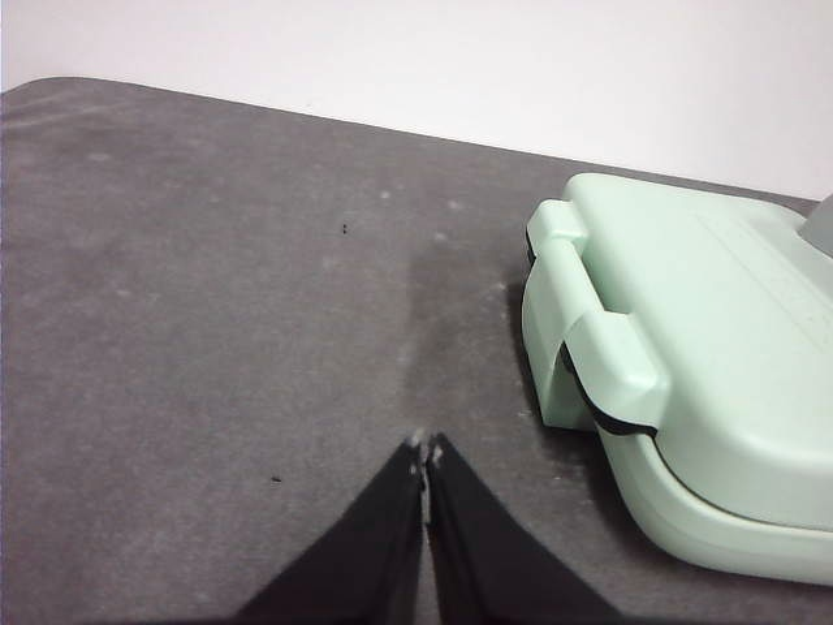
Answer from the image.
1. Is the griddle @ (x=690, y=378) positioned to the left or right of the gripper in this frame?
Confirmed: right.
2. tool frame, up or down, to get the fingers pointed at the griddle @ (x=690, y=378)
Shift down.
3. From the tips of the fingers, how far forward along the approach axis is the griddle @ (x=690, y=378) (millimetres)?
It's 88 mm.
